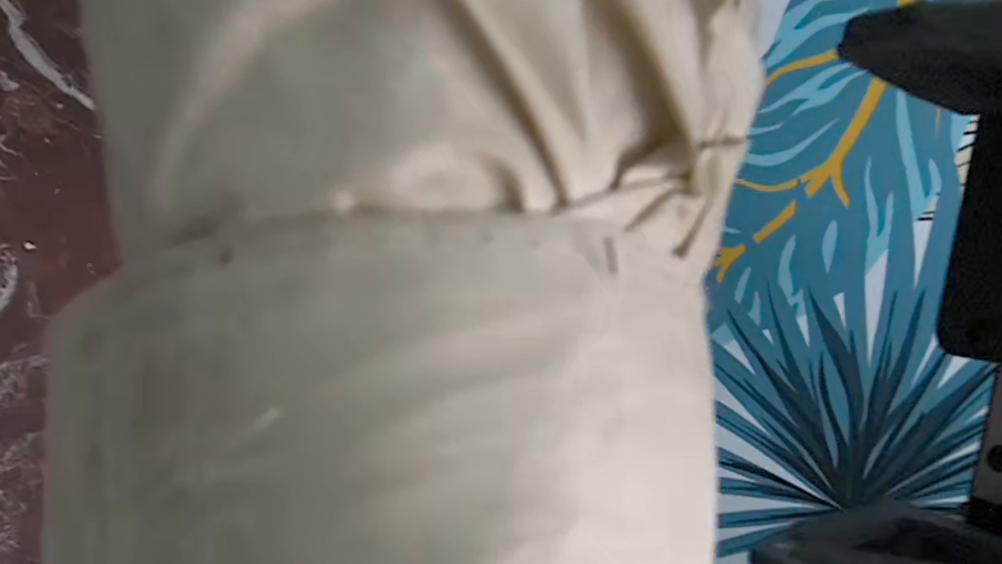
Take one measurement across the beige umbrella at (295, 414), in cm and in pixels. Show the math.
Physical span ≈ 5.3 cm
Endpoints: (51, 402), (711, 435)
Apparent span = sqrt((711 - 51)^2 + (435 - 402)^2) = 661 px
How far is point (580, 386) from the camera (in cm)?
6.1
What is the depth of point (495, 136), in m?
0.06
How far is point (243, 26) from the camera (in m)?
0.06
